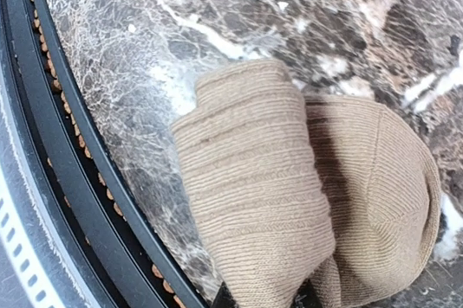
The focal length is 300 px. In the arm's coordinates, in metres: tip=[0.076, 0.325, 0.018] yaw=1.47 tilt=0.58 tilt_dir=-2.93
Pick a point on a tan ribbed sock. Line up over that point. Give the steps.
Tan ribbed sock: at (260, 206)
Spot straight below the gripper: (271, 272)
Gap right in the image ≈ 0.005 m, after correcting for the viewing angle (in raw pixels, the point is left of the landing spot)
Gap up in the image ≈ 0.032 m
Image right, in the arm's axes = (cos(yaw), sin(yaw)) = (cos(1.47), sin(1.47)) = (0.101, 0.995)
Image up, in the arm's axes = (-sin(yaw), cos(yaw)) = (-0.995, 0.101)
Move = gap right · image right + gap up · image up = 0.005 · (0.101, 0.995) + 0.032 · (-0.995, 0.101) = (-0.031, 0.008) m
Target = tip + move = (0.076, 0.325) + (-0.031, 0.008) = (0.045, 0.333) m
Length of the move = √((-0.031)² + 0.008²) = 0.032 m
Lined up before moving (within 0.02 m)? 0.032 ≥ 0.02, so no
